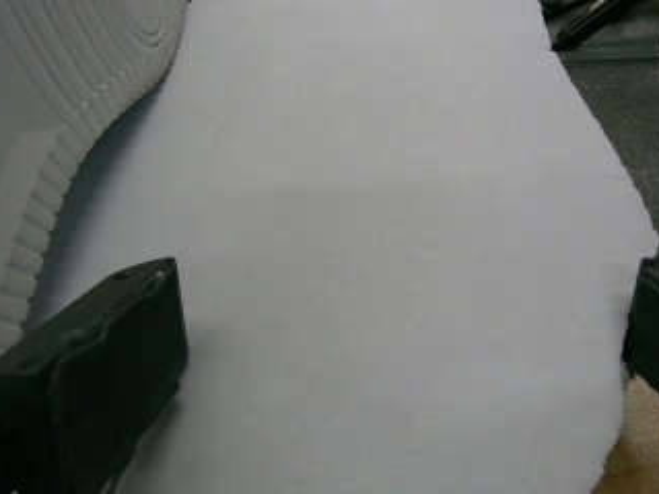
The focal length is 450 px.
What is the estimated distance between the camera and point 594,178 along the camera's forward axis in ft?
0.37

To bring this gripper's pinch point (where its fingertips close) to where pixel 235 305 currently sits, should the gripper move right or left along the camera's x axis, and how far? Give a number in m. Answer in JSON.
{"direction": "left", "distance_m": 0.039}

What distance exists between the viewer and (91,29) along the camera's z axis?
123mm

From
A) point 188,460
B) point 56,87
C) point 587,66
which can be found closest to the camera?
point 188,460

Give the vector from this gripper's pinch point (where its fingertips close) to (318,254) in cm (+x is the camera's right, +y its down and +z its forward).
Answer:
(-2.0, -0.5, 0.0)

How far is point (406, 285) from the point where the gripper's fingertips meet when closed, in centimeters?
0.9

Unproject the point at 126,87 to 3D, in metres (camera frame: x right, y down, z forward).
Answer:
(-0.060, -0.048, 0.138)

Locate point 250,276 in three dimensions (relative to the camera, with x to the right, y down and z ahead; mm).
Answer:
(-19, 7, 111)

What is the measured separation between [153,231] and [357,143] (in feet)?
0.20

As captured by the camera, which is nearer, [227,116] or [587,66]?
[227,116]

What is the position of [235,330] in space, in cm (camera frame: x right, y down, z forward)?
(-2.1, 1.9, 10.3)

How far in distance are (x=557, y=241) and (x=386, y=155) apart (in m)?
0.05

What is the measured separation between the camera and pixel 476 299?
0.10 meters

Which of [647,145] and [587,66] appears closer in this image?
[647,145]

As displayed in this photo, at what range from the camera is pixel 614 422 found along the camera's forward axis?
8.0 cm

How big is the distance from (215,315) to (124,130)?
80 millimetres

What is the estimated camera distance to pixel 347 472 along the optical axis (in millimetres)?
83

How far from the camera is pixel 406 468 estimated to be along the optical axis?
0.268ft

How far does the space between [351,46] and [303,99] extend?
0.03m

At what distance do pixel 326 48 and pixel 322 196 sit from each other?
7.0 centimetres

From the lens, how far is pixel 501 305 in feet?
0.32

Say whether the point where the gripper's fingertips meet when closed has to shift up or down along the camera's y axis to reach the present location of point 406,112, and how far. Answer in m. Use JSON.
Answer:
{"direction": "up", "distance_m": 0.048}

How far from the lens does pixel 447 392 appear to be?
88 mm

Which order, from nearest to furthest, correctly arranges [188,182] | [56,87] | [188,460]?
[188,460] < [56,87] < [188,182]

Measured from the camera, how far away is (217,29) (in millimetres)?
178

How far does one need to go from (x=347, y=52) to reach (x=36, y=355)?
136 millimetres

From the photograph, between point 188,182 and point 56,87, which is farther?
point 188,182
